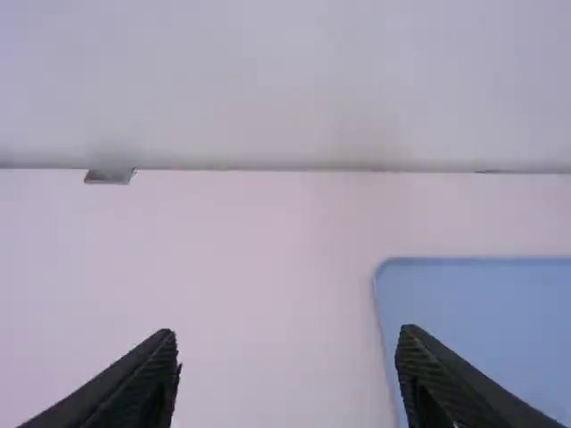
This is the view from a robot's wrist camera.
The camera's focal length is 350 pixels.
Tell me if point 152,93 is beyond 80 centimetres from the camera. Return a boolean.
false

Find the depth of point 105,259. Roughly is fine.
41 centimetres

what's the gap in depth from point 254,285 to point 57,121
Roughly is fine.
9 centimetres

